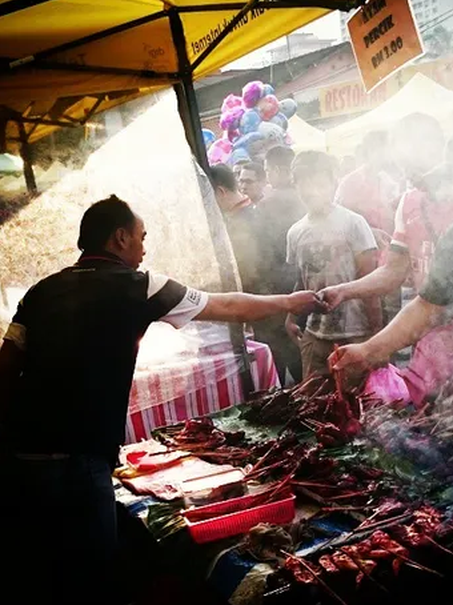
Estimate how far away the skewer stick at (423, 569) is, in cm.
202.0
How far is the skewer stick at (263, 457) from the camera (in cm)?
325.8
